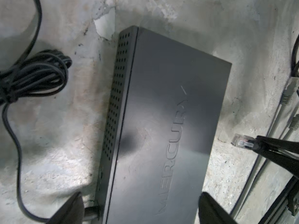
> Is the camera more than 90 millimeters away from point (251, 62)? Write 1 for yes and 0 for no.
1
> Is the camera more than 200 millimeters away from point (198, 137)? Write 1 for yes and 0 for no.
0
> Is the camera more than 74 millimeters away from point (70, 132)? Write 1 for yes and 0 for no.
1
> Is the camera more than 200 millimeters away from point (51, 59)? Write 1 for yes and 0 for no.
0
